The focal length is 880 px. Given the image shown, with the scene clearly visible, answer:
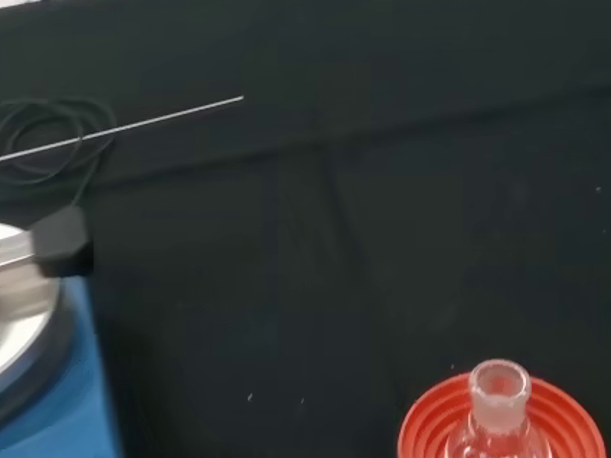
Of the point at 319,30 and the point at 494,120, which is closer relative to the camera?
the point at 494,120

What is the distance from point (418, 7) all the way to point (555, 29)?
130 millimetres

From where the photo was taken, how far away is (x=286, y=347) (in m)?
0.541

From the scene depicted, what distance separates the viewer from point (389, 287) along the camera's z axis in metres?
0.573

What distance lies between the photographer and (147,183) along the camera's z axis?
68.1cm

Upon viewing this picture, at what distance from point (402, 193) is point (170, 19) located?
36.1 centimetres

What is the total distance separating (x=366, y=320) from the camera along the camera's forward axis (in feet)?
1.812

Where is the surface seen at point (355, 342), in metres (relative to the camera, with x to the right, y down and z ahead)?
(0.031, 0.070, 0.540)

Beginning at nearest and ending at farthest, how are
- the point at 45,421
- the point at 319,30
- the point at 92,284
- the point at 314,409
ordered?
the point at 45,421
the point at 314,409
the point at 92,284
the point at 319,30

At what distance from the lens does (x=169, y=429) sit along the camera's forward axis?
0.504 metres

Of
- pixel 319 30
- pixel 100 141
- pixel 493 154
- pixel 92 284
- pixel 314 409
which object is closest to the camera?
pixel 314 409

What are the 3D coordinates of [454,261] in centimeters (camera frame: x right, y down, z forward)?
(9.8, 2.2, 58.4)

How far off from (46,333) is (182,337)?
4.62 inches

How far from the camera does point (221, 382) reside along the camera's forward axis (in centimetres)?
52.6

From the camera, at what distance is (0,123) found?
76.4cm

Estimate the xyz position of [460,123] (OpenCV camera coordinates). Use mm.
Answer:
(122, -84, 699)

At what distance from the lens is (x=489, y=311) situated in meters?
0.549

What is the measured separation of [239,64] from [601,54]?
0.310 meters

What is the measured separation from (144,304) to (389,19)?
39.7cm

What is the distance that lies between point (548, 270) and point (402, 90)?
23.5 centimetres

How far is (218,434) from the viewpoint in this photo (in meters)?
0.498

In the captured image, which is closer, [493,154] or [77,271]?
[77,271]

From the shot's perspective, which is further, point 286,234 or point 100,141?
point 100,141
